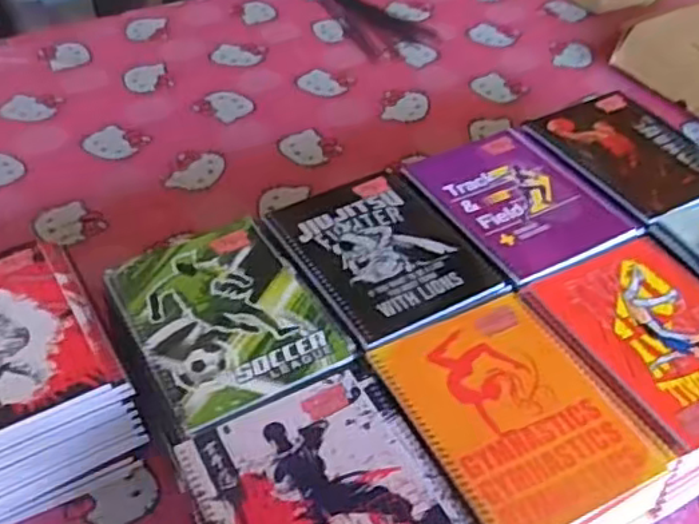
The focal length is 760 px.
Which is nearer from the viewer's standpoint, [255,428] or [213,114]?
[255,428]

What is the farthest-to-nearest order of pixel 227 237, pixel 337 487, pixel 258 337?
pixel 227 237
pixel 258 337
pixel 337 487

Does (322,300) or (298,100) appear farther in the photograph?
(298,100)

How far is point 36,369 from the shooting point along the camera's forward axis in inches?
24.51

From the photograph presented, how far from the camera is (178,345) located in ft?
2.108

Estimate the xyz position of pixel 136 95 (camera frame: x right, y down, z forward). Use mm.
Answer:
(-321, -251, 1146)

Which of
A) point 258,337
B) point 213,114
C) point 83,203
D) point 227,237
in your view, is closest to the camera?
point 258,337

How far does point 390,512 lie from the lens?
534 millimetres

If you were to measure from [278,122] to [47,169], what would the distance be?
12.69 inches

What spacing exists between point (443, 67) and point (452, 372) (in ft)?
2.323

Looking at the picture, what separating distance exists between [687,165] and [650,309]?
0.761ft

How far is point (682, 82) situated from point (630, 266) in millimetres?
515

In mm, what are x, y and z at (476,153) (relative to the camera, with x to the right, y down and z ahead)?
(143, -123, 855)

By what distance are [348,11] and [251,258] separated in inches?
30.75

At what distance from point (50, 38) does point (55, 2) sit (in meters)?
1.173

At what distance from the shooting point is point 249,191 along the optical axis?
97.8 cm

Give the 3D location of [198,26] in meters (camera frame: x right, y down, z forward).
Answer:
(-0.260, -0.405, 1.305)

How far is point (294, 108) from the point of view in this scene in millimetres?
1125

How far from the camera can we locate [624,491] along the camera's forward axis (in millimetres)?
562

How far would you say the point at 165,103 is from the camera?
1131mm

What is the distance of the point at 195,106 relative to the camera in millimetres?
1124

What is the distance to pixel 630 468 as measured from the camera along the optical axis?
22.47 inches
